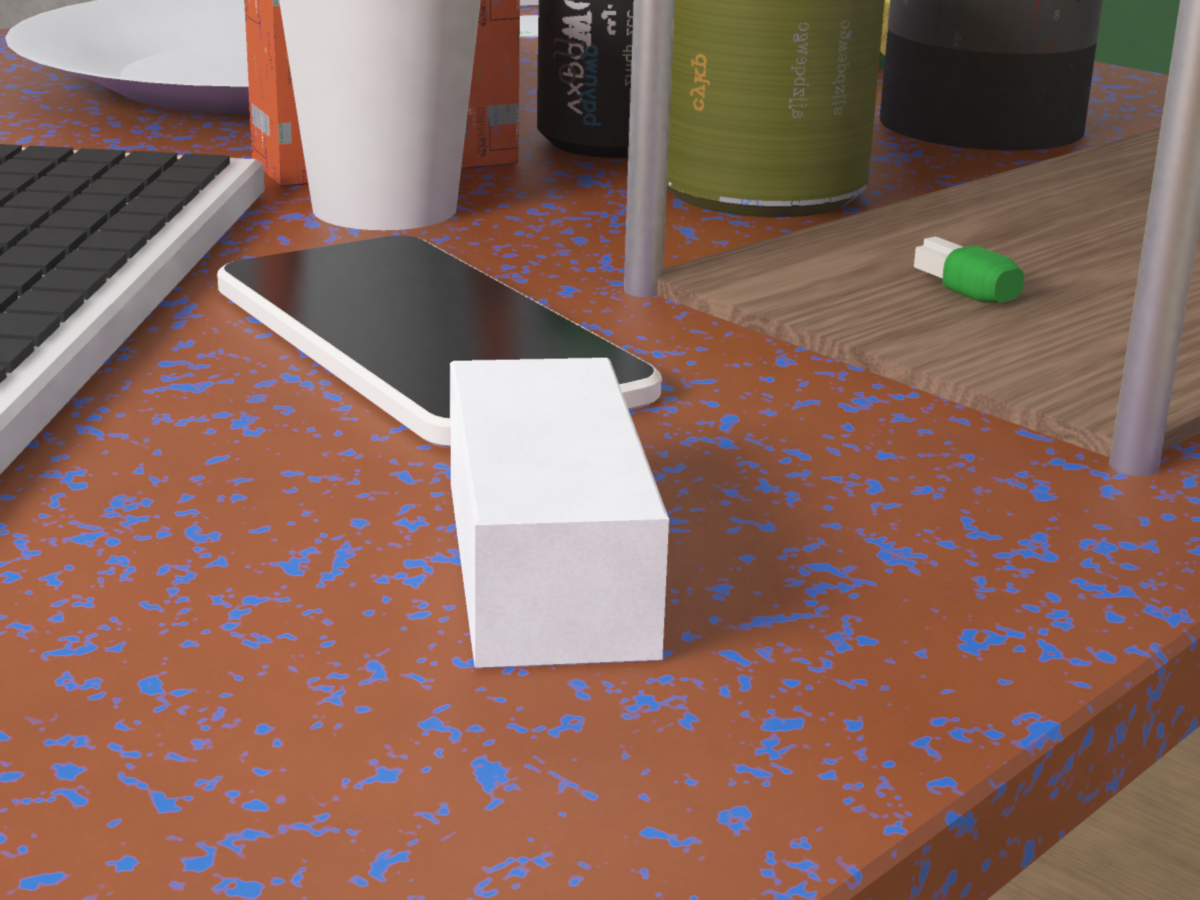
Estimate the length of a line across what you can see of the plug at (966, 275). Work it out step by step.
Real span ≈ 1.6 cm
Edges: (960, 293), (977, 246)
Apparent span = √((977 − 960)² + (293 − 246)²) = 50 px
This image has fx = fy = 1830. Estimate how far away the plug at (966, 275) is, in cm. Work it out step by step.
Depth = focal length × real span / apparent span = 1830 × 1.6 / 50 = 58.6 cm
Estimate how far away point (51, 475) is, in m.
0.443
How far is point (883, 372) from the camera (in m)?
0.518
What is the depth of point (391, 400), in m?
0.477
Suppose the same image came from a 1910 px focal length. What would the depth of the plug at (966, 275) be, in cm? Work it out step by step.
Depth = focal length × real span / apparent span = 1910 × 1.6 / 50 = 61.1 cm
